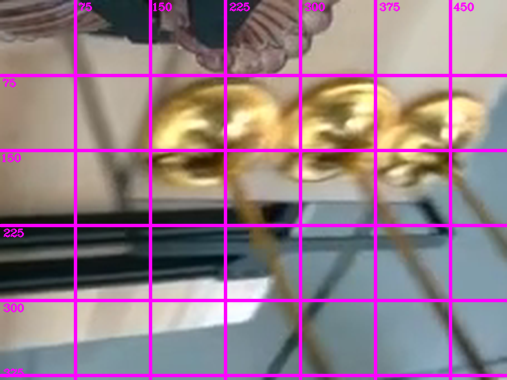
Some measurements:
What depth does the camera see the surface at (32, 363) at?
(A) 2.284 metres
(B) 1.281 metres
A
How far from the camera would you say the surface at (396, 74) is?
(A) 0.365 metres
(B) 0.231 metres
A
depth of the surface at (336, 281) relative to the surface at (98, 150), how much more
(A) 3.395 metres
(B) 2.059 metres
B
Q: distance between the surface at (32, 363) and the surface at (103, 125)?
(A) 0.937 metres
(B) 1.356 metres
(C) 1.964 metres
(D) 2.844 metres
C
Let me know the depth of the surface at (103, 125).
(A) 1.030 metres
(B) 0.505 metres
B
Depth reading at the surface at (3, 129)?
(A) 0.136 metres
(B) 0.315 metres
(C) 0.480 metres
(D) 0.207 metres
C
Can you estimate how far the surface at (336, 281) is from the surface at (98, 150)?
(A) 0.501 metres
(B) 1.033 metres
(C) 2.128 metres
C
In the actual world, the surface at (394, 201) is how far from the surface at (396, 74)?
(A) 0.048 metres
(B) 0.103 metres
B
